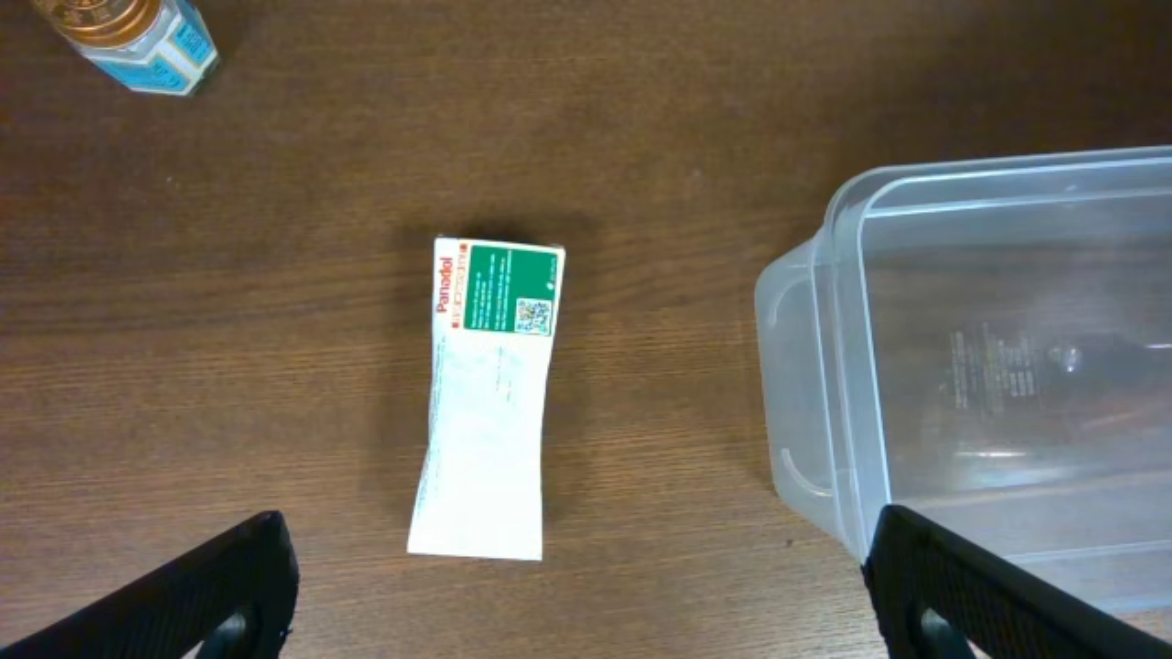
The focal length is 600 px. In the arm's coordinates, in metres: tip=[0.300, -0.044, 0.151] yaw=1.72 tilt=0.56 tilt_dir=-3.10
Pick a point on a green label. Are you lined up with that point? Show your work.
Green label: at (510, 273)
Going straight down, the gripper lands at: (560, 447)
Error right in the image ≈ -0.022 m
Error up in the image ≈ 0.070 m
Image right, in the arm's axes = (cos(yaw), sin(yaw)) = (cos(1.72), sin(1.72)) = (-0.149, 0.989)
Image up, in the arm's axes = (-sin(yaw), cos(yaw)) = (-0.989, -0.149)
Move = error right × image right + error up × image up = -0.022 × (-0.149, 0.989) + 0.070 × (-0.989, -0.149) = (-0.066, -0.032) m
Target = tip + move = (0.300, -0.044) + (-0.066, -0.032) = (0.234, -0.076) m
Length of the move = √((-0.066)² + (-0.032)²) = 0.073 m
Lined up (within 0.02 m)? 0.073 ≥ 0.02, so no
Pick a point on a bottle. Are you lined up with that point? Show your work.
Bottle: at (143, 39)
Going straight down, the gripper lands at: (560, 447)
Error right in the image ≈ -0.157 m
Error up in the image ≈ 0.152 m
Image right, in the arm's axes = (cos(yaw), sin(yaw)) = (cos(1.72), sin(1.72)) = (-0.149, 0.989)
Image up, in the arm's axes = (-sin(yaw), cos(yaw)) = (-0.989, -0.149)
Move = error right × image right + error up × image up = -0.157 × (-0.149, 0.989) + 0.152 × (-0.989, -0.149) = (-0.127, -0.178) m
Target = tip + move = (0.300, -0.044) + (-0.127, -0.178) = (0.173, -0.222) m
Length of the move = √((-0.127)² + (-0.178)²) = 0.219 m
Lined up (within 0.02 m)? 0.219 ≥ 0.02, so no
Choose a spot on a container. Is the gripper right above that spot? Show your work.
Container: at (965, 310)
Going straight down, the gripper lands at: (560, 447)
Error right in the image ≈ 0.187 m
Error up in the image ≈ 0.063 m
Image right, in the arm's axes = (cos(yaw), sin(yaw)) = (cos(1.72), sin(1.72)) = (-0.149, 0.989)
Image up, in the arm's axes = (-sin(yaw), cos(yaw)) = (-0.989, -0.149)
Move = error right × image right + error up × image up = 0.187 × (-0.149, 0.989) + 0.063 × (-0.989, -0.149) = (-0.090, 0.176) m
Target = tip + move = (0.300, -0.044) + (-0.090, 0.176) = (0.210, 0.132) m
Length of the move = √((-0.090)² + 0.176²) = 0.198 m
Lined up (within 0.02 m)? 0.198 ≥ 0.02, so no
